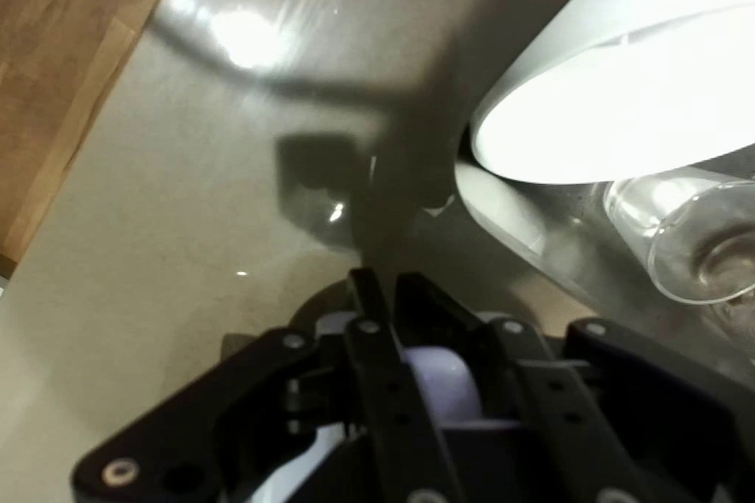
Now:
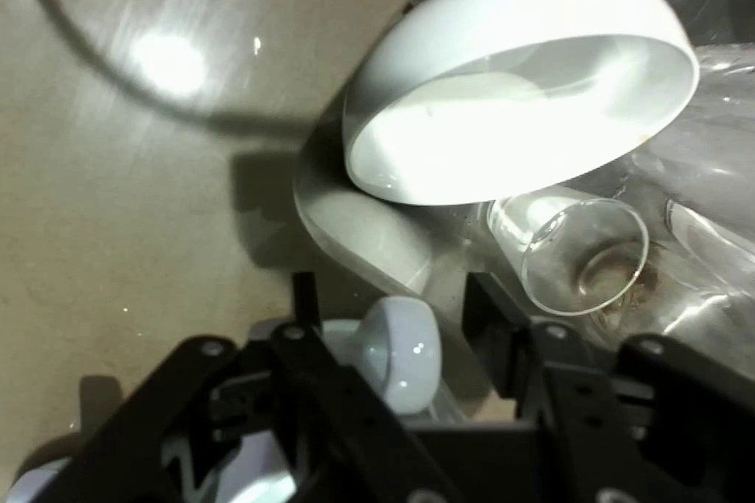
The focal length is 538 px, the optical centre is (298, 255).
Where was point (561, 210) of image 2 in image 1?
[694, 194]
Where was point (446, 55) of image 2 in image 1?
[608, 26]
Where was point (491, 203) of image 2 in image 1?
[609, 184]
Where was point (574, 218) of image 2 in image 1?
[703, 201]
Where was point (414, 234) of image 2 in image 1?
[528, 210]
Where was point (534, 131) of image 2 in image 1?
[674, 108]
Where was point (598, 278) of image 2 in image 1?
[725, 267]
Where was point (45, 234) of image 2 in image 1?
[214, 197]
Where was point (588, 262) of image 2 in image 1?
[714, 249]
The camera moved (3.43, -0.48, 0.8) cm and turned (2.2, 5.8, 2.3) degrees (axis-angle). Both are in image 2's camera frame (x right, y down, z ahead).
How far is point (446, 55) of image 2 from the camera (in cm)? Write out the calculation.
Match in image 1: (608, 26)
Lens distortion: small
Without the rotation = (608, 26) rotated by (-2.2, -5.8, -2.3) degrees = (527, 50)
Disparity in x = 527 - 446 = 81 px
Pixels from centre = 527 - 298 = 229 px
Depth = (focal length * move right - pixels from centre * move ahead) / disparity = (538 * 3.43 - 229 * 0.8) / 81 = (1845.34 - 183.2) / 81 = 1662.14 / 81 = 20.5 cm
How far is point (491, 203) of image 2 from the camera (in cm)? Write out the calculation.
Match in image 1: (609, 184)
Lens distortion: small
Without the rotation = (609, 184) rotated by (-2.2, -5.8, -2.3) degrees = (536, 197)
Disparity in x = 536 - 491 = 45 px
Pixels from centre = 536 - 298 = 238 px
Depth = (focal length * move right - pixels from centre * move ahead) / disparity = (538 * 3.43 - 238 * 0.8) / 45 = (1845.34 - 190.4) / 45 = 1654.94 / 45 = 36.8 cm
